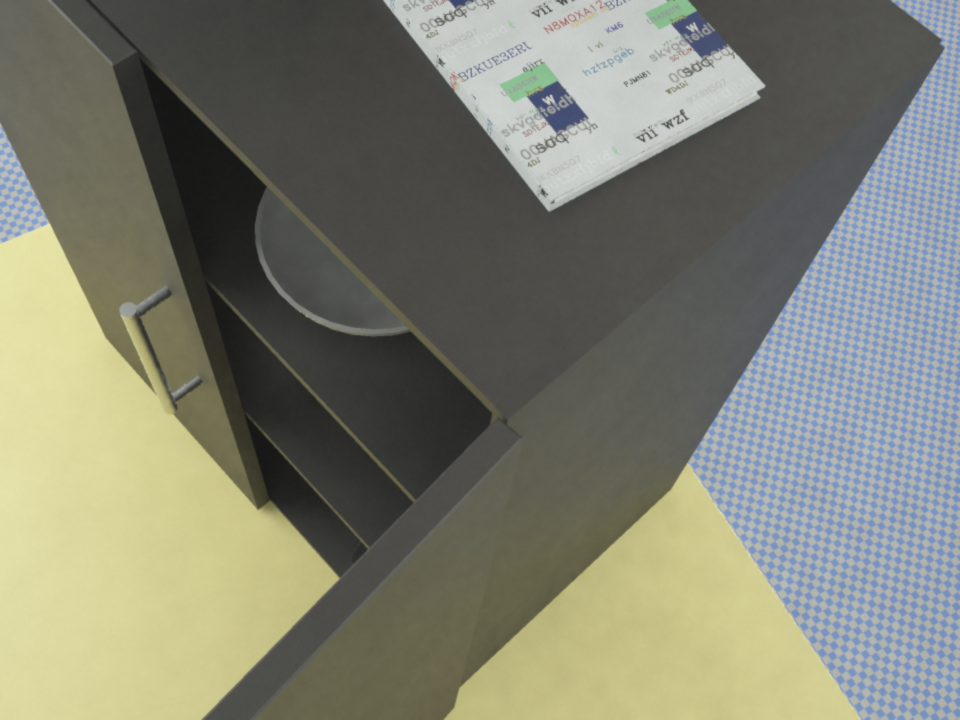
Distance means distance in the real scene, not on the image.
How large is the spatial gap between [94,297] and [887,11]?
2.443 feet

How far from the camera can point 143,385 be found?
118.8 centimetres

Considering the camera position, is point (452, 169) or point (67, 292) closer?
point (452, 169)

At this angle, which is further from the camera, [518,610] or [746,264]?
[518,610]

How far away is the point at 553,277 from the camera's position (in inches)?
20.44

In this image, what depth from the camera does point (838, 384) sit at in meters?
2.004

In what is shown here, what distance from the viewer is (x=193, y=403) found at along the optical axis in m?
1.024

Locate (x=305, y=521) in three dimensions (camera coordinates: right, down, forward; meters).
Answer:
(-0.165, 0.153, 1.130)

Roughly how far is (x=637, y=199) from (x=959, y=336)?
169.7 centimetres

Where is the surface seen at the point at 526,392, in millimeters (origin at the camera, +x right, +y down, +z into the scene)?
(19, 13, 494)

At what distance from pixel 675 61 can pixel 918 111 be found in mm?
1886

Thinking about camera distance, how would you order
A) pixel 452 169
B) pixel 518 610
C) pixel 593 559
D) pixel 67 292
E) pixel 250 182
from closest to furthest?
pixel 452 169 < pixel 250 182 < pixel 518 610 < pixel 593 559 < pixel 67 292

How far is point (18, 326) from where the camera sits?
1.208 m

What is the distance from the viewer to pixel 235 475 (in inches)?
43.53

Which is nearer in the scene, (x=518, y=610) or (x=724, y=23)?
(x=724, y=23)

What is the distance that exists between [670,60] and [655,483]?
541 millimetres

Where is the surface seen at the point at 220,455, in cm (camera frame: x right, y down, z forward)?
(-23.9, 8.8, 109.9)

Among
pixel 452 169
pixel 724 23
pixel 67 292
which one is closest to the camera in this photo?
pixel 452 169

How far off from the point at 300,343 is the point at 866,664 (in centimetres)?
135.7

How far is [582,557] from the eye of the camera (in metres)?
1.042

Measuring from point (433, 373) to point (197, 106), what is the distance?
24.5cm

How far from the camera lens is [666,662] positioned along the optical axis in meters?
1.102

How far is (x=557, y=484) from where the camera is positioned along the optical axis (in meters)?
0.684
